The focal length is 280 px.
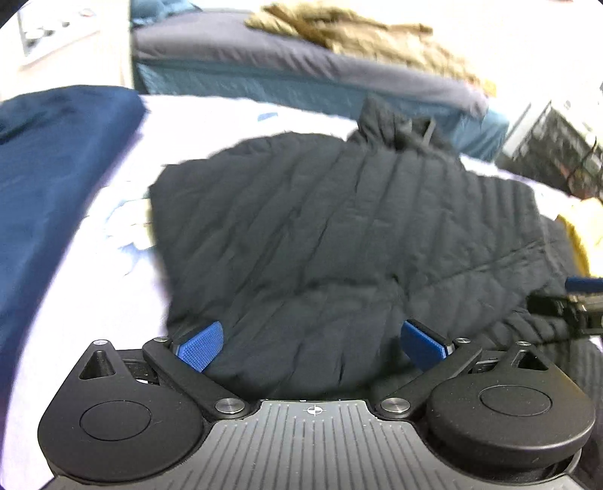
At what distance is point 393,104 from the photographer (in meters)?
0.724

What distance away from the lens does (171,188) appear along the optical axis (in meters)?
0.178

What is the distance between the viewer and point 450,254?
0.620ft

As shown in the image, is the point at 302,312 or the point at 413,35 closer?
the point at 302,312

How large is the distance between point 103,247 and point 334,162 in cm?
21.4

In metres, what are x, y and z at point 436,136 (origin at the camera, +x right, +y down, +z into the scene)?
(0.177, -0.161, 0.340)

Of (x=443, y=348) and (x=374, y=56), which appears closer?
(x=443, y=348)

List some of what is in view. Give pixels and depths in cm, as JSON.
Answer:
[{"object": "white bed", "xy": [113, 294], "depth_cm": 18.3}]

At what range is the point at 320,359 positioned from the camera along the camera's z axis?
0.454 ft

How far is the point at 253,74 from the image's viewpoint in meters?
0.734

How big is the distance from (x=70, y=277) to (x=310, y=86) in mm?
797

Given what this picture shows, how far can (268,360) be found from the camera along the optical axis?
0.135 metres

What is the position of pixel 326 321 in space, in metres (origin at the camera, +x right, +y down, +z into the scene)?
(0.009, 0.038, 0.152)

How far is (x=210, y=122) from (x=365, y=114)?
0.673 feet

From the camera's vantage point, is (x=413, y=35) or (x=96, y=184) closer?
(x=96, y=184)

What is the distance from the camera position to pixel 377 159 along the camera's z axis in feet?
0.720

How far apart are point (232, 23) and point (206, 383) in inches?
46.00

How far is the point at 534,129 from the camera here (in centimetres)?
103.5
